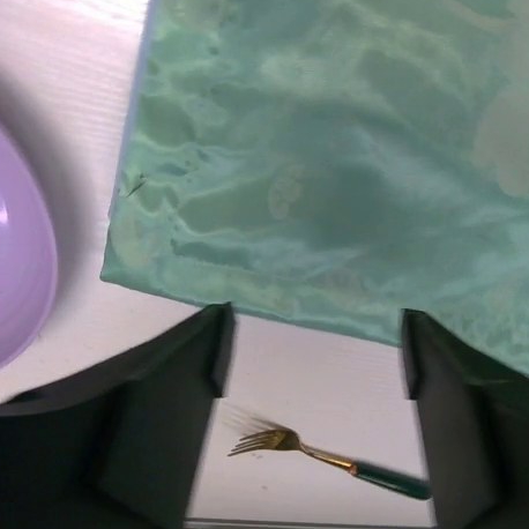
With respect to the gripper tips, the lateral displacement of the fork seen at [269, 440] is 4 cm left.
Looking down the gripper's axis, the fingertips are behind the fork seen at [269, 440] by 3 cm.
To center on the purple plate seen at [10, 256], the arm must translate left.
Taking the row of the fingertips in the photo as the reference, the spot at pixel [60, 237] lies above it.
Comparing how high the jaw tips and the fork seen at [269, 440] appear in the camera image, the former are higher.
